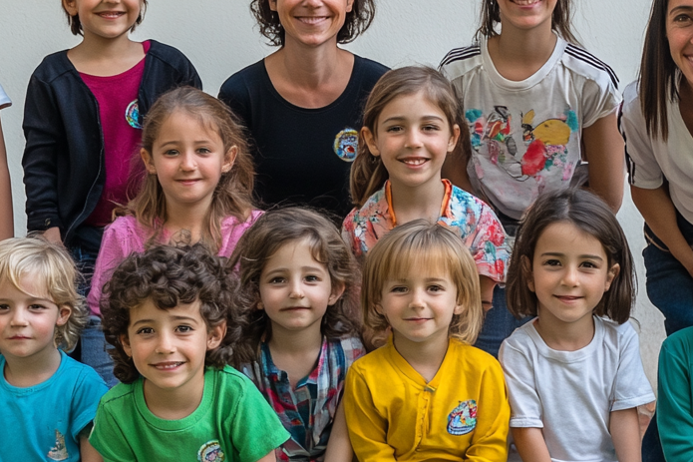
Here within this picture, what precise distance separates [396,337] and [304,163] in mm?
739

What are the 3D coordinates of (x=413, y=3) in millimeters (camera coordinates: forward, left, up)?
(4394, -245, 845)

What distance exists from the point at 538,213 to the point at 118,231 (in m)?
1.10

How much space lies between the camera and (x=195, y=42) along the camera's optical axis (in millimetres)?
4334

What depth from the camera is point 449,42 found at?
4.43 metres

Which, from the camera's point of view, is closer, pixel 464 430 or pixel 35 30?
pixel 464 430

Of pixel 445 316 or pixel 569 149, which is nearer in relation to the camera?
pixel 445 316

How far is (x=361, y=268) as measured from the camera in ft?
9.72

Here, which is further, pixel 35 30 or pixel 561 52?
pixel 35 30

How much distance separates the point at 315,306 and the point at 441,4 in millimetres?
1937

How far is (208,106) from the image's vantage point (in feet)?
10.1

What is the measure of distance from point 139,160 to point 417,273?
3.33ft

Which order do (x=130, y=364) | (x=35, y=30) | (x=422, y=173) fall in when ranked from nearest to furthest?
1. (x=130, y=364)
2. (x=422, y=173)
3. (x=35, y=30)

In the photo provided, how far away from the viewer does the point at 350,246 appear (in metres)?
2.99

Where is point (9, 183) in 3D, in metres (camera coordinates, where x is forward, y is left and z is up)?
(3.29, 0.97, 0.14)

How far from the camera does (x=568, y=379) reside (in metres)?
2.86

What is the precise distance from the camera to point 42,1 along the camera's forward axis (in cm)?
429

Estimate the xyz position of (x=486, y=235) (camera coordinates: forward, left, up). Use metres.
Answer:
(3.13, -0.37, -0.01)

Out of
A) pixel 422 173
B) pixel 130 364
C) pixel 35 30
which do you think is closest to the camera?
pixel 130 364

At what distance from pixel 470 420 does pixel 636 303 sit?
1.86 meters

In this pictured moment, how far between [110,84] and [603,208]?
1.45 meters

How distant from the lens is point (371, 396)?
9.03 feet

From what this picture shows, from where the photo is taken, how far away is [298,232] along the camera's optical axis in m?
2.81
